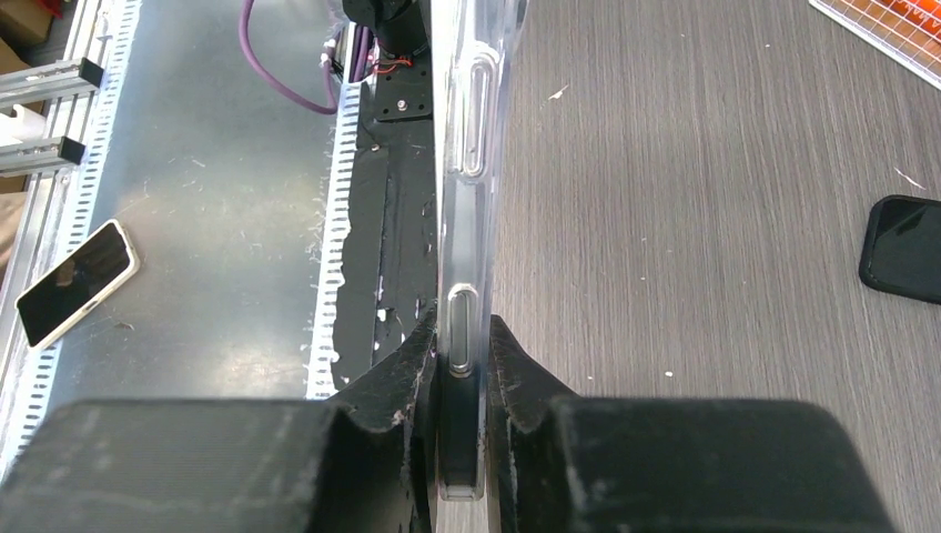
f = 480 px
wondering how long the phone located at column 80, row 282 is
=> 16.7cm
